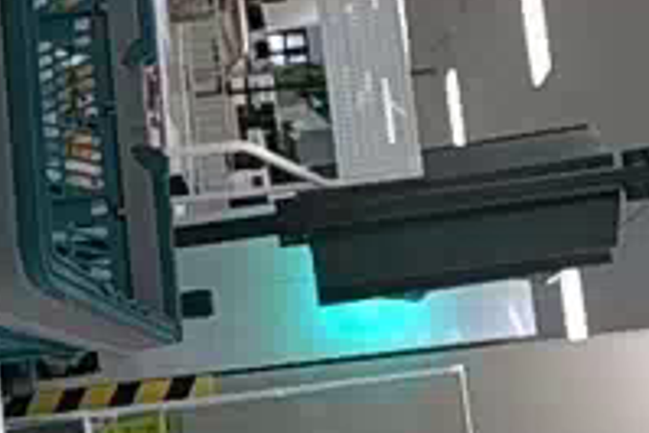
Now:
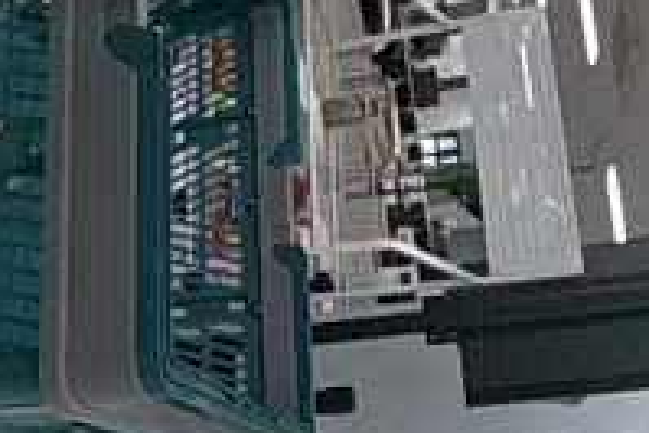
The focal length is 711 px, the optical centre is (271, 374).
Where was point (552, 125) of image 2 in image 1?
[394, 28]
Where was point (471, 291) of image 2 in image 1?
[320, 193]
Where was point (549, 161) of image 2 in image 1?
[392, 62]
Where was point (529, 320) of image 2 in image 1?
[375, 221]
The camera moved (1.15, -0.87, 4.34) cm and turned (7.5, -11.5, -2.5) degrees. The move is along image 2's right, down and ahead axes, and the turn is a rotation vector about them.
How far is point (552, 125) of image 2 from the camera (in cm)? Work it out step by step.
Match in image 1: (394, 28)
Lens distortion: small
Without the rotation = (394, 28) rotated by (-7.5, 11.5, 2.5) degrees = (551, 130)
Parallax in y = 130 - 125 = 5 px, too small to triangulate
Estimated depth: about 161.5 cm
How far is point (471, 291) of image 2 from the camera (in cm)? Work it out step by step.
Match in image 1: (320, 193)
Lens distortion: small
Without the rotation = (320, 193) rotated by (-7.5, 11.5, 2.5) degrees = (471, 291)
Parallax in x = 471 - 471 = 0 px, too small to triangulate
Estimated depth: about 157.3 cm
